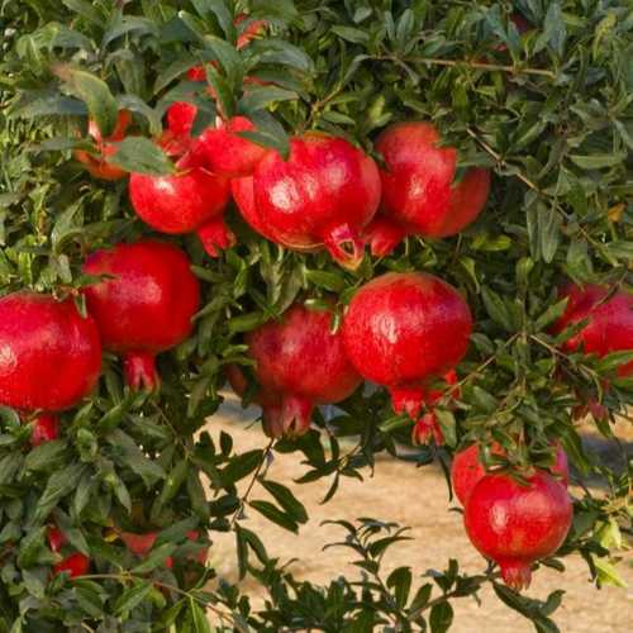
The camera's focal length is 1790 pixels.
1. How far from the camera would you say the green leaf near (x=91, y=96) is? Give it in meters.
Maybe 1.138 m.
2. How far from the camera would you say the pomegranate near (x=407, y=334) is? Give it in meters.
Maybe 1.292 m.
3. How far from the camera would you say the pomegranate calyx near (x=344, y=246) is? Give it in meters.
Maybe 1.254 m.
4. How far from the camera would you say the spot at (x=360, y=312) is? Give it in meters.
Maybe 1.315 m.
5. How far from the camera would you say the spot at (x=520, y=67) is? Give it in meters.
Maybe 1.265 m.
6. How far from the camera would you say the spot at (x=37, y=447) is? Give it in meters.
Maybe 1.357 m.
